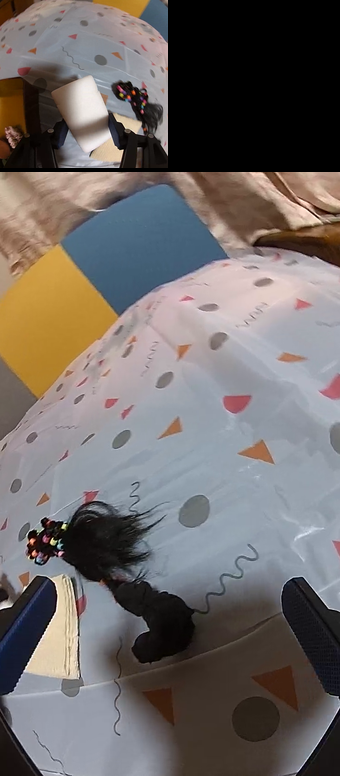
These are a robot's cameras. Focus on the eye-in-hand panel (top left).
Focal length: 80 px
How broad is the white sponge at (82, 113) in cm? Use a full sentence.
The white sponge at (82, 113) measures 5.2cm across.
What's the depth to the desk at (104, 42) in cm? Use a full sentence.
From the viewpoint of this photo, the desk at (104, 42) is 19.8cm away.
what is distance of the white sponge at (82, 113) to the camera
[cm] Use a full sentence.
From where the picture was taken, the white sponge at (82, 113) is about 9.2cm away.
